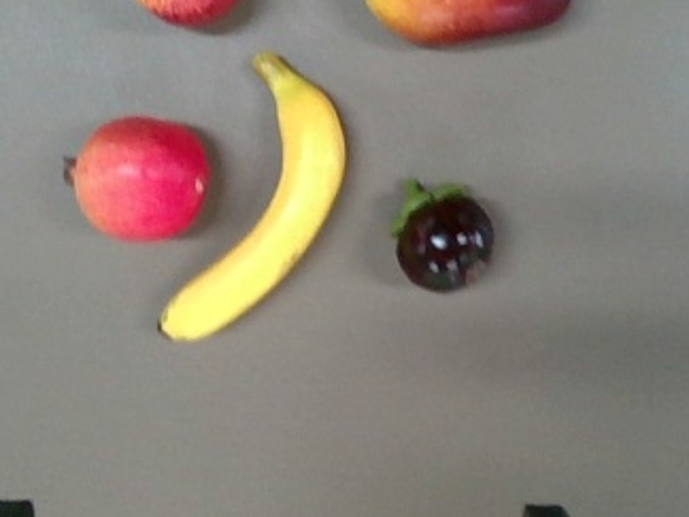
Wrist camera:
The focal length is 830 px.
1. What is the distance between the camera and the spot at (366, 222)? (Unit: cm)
Approximately 53.9 centimetres.
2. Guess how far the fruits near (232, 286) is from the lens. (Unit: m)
Maybe 0.511 metres.
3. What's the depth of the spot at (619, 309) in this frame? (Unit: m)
0.540 metres.
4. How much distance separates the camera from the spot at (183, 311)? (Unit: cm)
Around 52.1 centimetres.
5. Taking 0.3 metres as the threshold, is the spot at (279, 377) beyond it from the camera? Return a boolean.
true
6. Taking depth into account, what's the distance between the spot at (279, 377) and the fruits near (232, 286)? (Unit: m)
My estimate is 0.084 metres.
